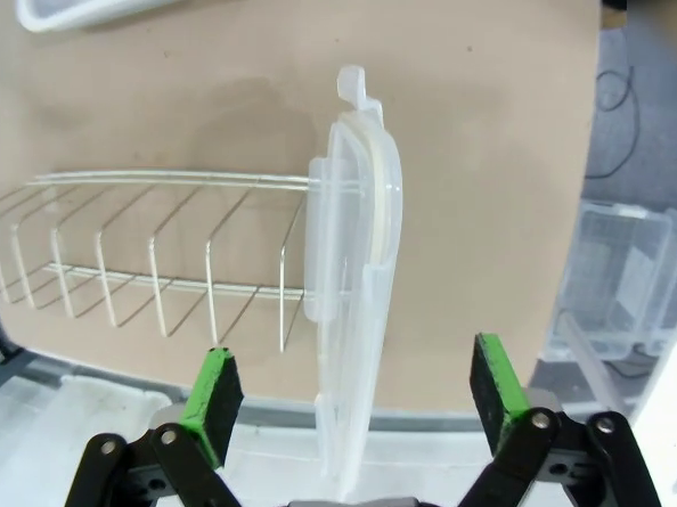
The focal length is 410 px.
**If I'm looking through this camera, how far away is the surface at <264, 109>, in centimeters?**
Roughly 27.0 centimeters

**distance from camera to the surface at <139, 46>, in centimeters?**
Roughly 25.6 centimeters

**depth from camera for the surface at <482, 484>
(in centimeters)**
Roughly 7.2 centimeters

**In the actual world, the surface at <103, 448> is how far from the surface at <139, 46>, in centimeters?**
Roughly 27.9 centimeters

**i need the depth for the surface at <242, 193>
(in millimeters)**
Roughly 295 millimeters

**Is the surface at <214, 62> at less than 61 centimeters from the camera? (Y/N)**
Y

